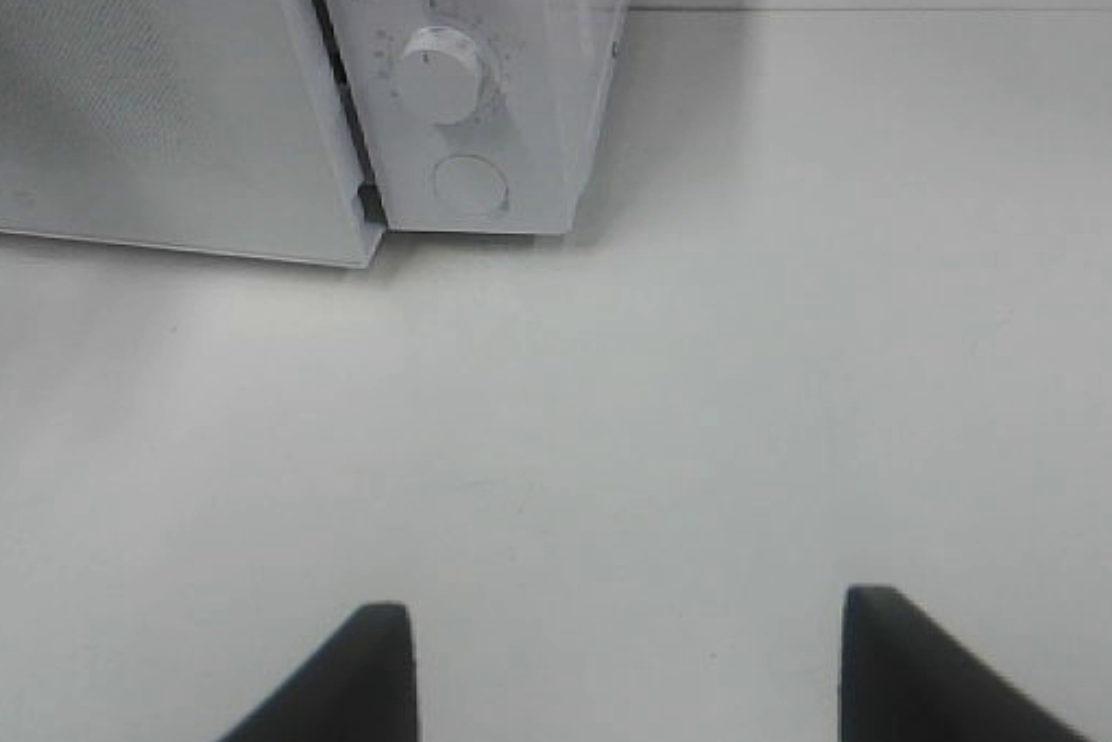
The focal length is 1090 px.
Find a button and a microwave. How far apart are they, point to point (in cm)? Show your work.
Button: at (472, 188), depth ≈ 49.9 cm
Microwave: at (485, 55), depth ≈ 44.7 cm
Difference in the image plane ≈ 4.6 cm
Depth difference = 49.9 − 44.7 = 5.2 cm
Straight-line distance = √(difference in the image plane² + depth difference²) = √(4.6² + 5.2²) = 6.9 cm
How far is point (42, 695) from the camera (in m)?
0.390
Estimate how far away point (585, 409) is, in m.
0.463
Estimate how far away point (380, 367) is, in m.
0.484
